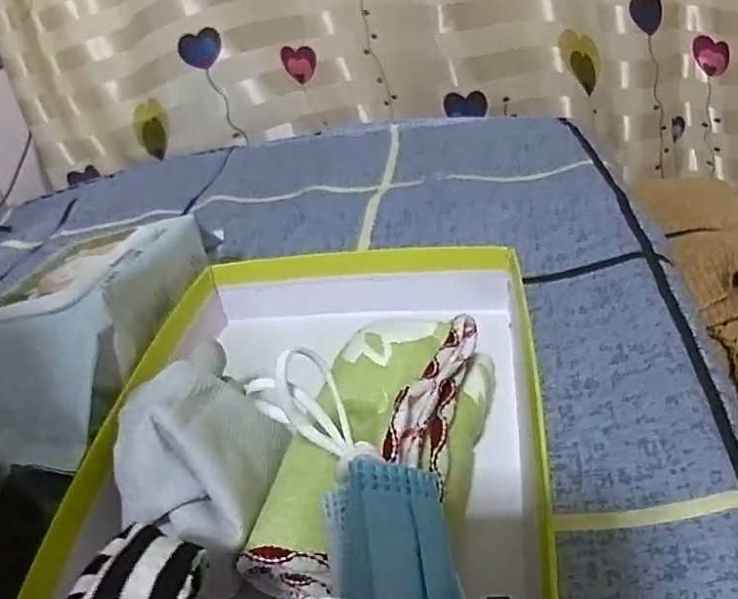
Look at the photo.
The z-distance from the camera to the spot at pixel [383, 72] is 0.672 m.
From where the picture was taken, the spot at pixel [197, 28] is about 0.590 m away.
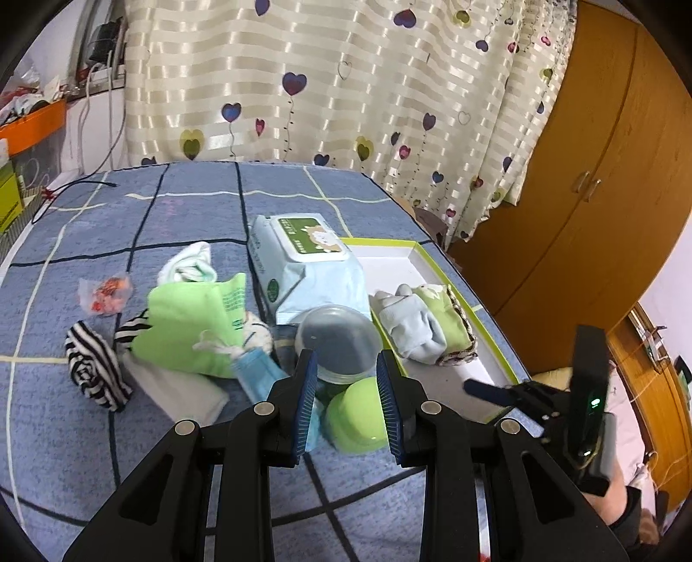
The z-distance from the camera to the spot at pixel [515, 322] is 0.947 m.
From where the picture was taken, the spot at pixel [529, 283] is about 0.873 m away.
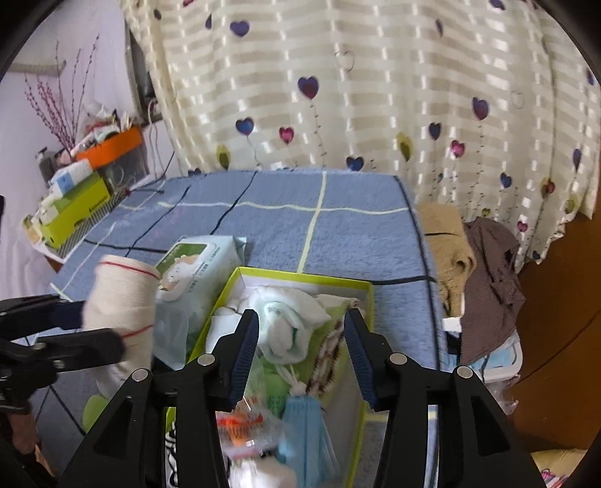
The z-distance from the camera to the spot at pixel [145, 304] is 0.108 m.
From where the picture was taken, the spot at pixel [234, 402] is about 0.065 m away.
